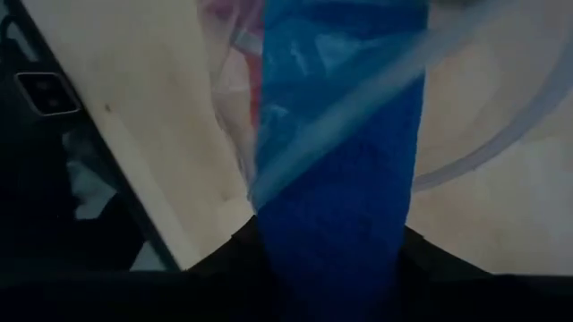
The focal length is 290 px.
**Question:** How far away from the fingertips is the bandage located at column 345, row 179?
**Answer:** It's 4.5 cm.

